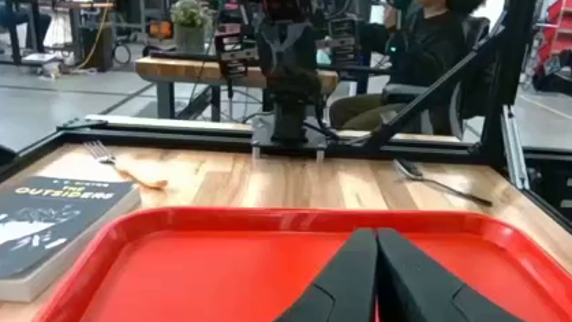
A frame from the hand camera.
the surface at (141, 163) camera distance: 28 inches
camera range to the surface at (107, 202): 21 inches
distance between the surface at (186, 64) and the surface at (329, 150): 47 inches
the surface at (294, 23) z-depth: 25 inches
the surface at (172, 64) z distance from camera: 71 inches
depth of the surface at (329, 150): 30 inches
